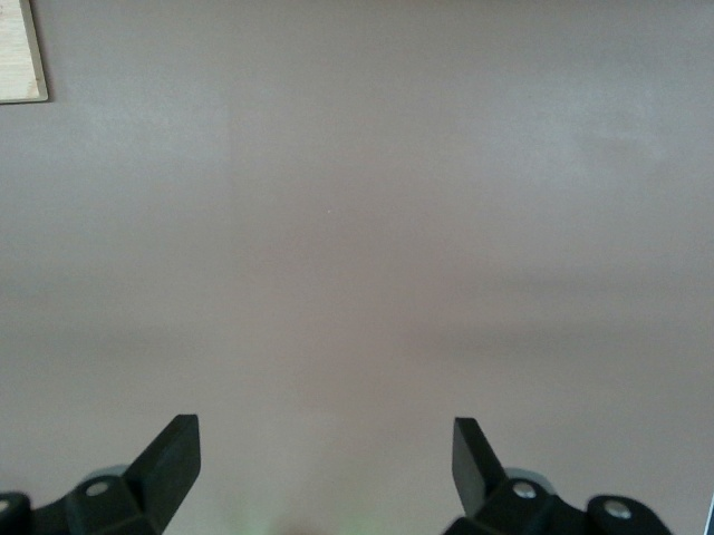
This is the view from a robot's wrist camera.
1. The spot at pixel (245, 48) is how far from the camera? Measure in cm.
52.8 centimeters.
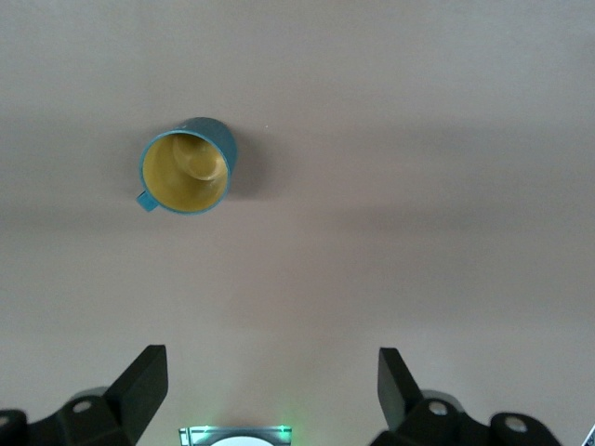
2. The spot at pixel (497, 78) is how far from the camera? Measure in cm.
39.6 centimeters.
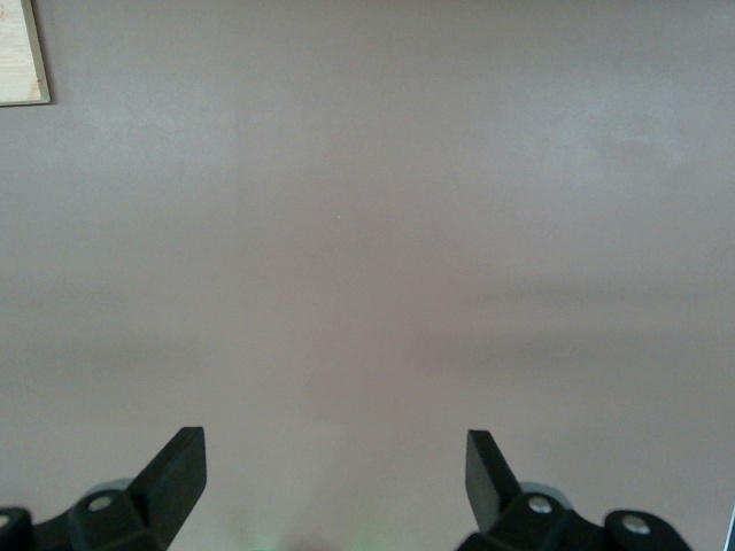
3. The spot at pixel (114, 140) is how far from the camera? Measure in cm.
54.7 centimeters.
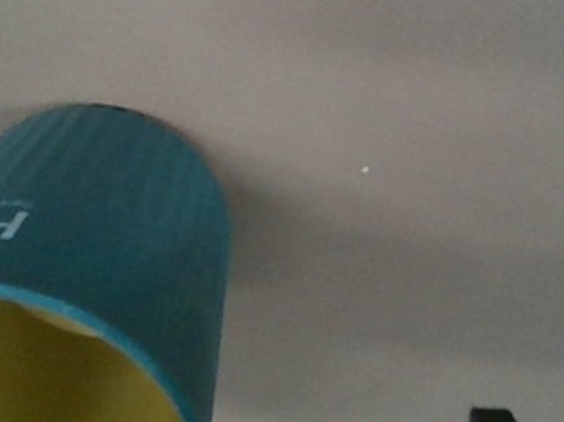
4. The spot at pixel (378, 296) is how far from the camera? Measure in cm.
25.0 centimeters.
